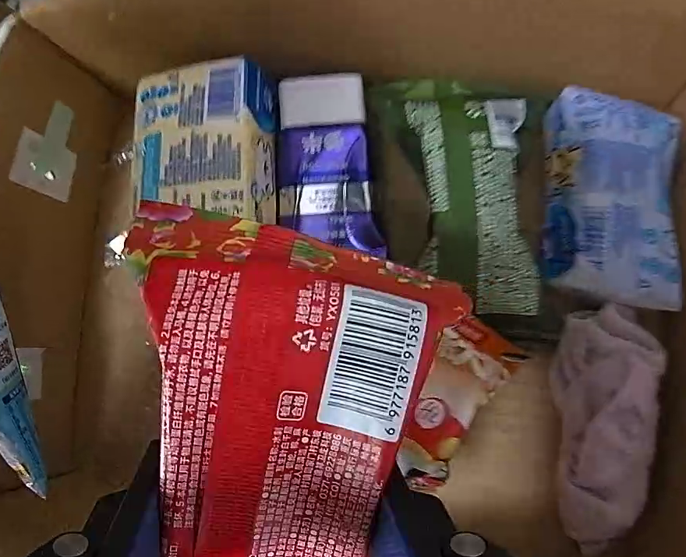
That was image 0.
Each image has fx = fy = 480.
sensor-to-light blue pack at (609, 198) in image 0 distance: 176 mm
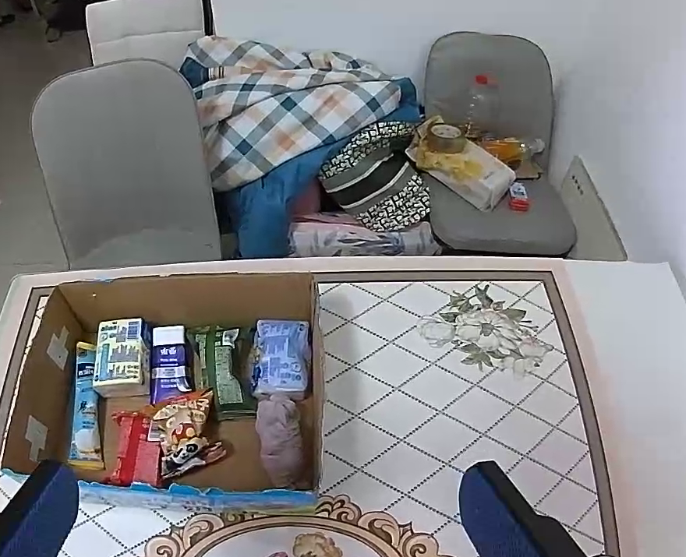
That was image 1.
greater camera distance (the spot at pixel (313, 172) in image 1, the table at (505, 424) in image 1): The spot at pixel (313, 172) in image 1
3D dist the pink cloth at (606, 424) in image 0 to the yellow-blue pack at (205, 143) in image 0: 198 mm
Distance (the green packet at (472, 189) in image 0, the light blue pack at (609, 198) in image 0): 61 mm
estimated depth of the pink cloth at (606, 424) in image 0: 161 mm
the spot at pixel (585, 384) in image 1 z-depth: 584 mm
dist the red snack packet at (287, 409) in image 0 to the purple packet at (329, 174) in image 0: 143 mm
